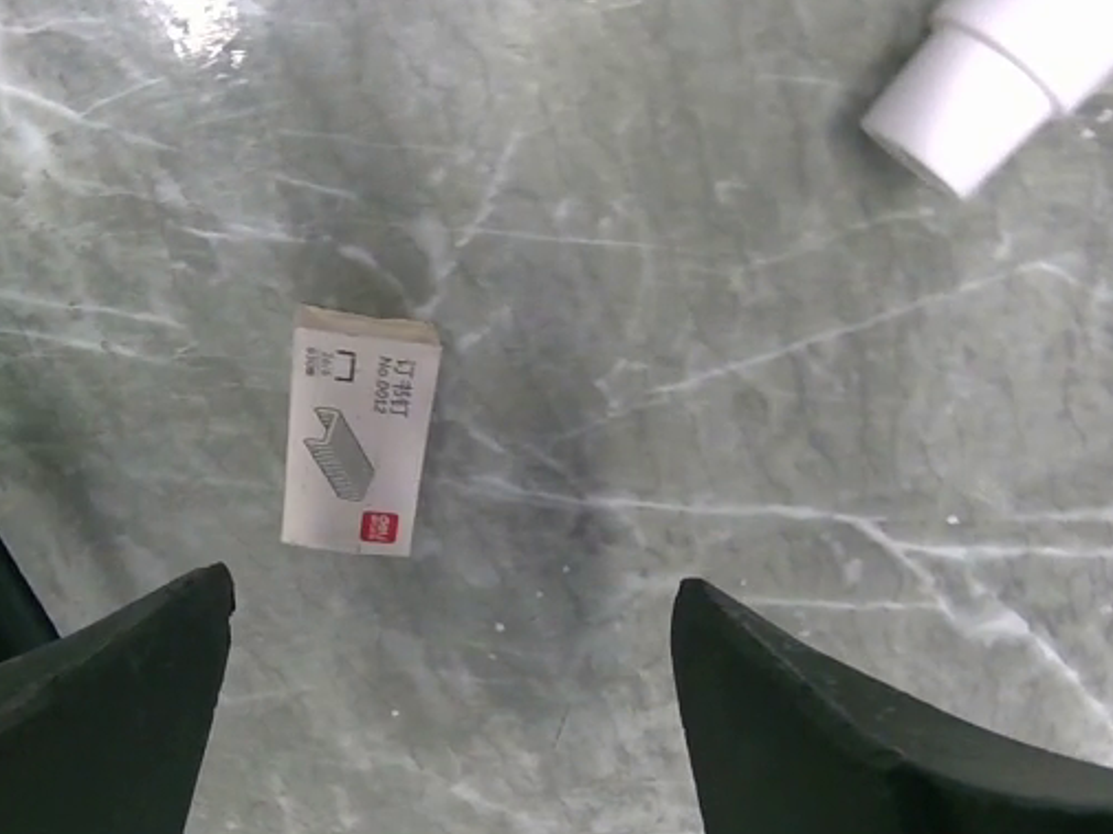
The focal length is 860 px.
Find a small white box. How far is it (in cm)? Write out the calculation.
Pixel: (366, 370)
Edge pixels: (290, 424), (426, 442)
Span in the image = sqrt((426 - 290)^2 + (442 - 424)^2) = 137 px
Real span ≈ 3.0 cm
Distance = focal length * real span / span in the image = 860 * 3.0 / 137 = 18.8 cm
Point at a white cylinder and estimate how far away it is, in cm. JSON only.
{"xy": [1037, 27], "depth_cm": 14.2}
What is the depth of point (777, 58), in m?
0.168
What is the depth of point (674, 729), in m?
0.267
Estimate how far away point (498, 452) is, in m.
0.212
